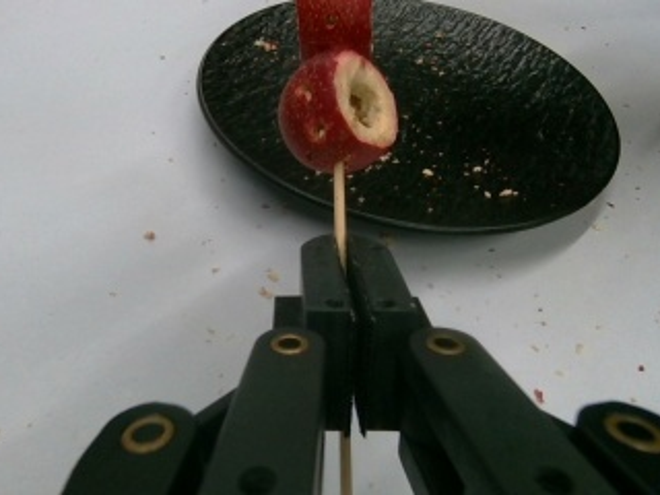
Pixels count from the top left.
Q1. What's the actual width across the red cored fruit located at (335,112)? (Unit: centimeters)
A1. The breadth of the red cored fruit located at (335,112) is about 2.4 cm.

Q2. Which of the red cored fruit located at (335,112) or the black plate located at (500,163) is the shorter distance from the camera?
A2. For the red cored fruit located at (335,112) versus the black plate located at (500,163), closer to the camera is the red cored fruit.

